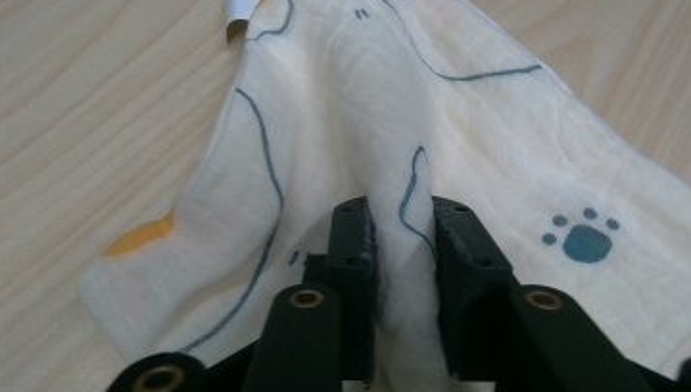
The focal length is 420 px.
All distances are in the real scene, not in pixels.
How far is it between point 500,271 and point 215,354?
6.1 centimetres

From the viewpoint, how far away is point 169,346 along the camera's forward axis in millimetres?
90

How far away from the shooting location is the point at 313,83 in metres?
0.119

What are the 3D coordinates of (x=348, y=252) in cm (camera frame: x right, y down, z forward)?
(0.1, 1.0, 7.7)

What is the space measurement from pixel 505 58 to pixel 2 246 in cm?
16.4

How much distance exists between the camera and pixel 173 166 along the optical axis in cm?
12.9

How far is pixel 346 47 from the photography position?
113 mm

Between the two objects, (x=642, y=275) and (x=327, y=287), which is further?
(x=642, y=275)

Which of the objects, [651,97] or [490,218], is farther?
[651,97]

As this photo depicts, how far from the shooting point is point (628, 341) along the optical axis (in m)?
0.104

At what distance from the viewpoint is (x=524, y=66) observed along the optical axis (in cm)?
13.8

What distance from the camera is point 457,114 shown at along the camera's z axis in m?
0.126

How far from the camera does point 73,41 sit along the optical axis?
5.94 inches

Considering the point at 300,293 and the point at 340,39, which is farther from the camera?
the point at 340,39

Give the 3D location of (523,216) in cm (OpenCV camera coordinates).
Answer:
(5.2, 0.6, 11.9)

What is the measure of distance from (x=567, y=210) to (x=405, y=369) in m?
0.072

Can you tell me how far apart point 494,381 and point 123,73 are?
14.5 cm

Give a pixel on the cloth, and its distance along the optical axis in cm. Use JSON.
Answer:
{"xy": [388, 150], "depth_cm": 9.6}
